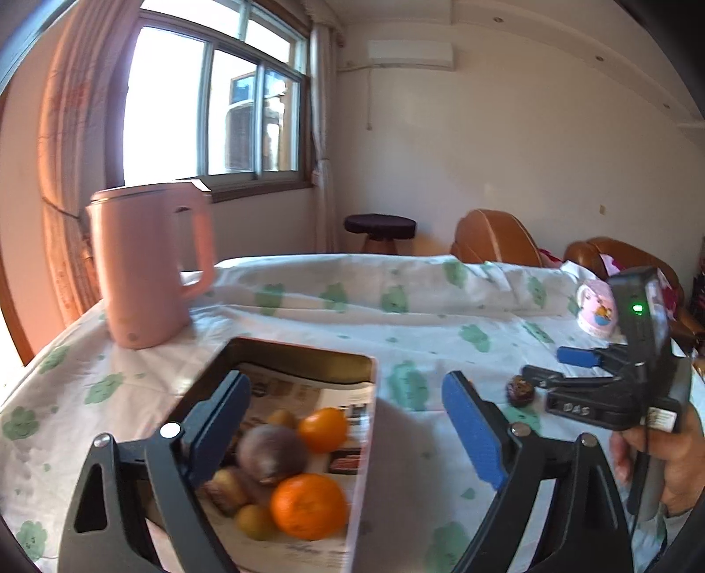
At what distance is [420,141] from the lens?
6.782 feet

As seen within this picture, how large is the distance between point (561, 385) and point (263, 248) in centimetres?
180.1

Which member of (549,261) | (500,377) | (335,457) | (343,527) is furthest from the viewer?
(549,261)

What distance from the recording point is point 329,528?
115mm

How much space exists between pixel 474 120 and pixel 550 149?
78.5cm

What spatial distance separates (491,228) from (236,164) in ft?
5.136

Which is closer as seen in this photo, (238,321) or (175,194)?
(175,194)

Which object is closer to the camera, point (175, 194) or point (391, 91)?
point (175, 194)

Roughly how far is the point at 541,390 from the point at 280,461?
0.941 ft

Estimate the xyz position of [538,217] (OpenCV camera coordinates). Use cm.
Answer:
(182.7, -79.7, 197.3)

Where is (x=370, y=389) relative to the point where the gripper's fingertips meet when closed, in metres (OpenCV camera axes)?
(0.024, 0.047, 0.109)

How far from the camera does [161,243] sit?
0.284 meters

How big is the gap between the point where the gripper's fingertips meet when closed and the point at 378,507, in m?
0.115

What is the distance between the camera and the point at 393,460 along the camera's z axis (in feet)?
0.607

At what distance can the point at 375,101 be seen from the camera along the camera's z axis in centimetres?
200.2

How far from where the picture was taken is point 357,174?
2350 mm

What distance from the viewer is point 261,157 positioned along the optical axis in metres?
1.606

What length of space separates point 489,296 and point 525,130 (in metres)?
2.455

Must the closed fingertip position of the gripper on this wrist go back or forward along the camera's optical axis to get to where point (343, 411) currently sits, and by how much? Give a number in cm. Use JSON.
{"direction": "forward", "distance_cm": 9.7}

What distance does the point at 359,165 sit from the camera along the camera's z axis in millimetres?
2306

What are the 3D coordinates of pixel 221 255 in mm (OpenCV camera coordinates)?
(-689, -260, 1384)

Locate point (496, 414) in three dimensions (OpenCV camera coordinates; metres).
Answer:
(0.053, 0.039, 0.078)

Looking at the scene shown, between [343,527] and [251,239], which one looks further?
[251,239]

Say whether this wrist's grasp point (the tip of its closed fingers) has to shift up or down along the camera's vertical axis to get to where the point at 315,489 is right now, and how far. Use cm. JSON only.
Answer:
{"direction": "down", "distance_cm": 7.3}

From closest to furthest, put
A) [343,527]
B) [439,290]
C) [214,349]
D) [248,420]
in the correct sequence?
[343,527] < [248,420] < [214,349] < [439,290]

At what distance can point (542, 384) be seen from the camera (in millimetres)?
183

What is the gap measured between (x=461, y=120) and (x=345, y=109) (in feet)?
3.574
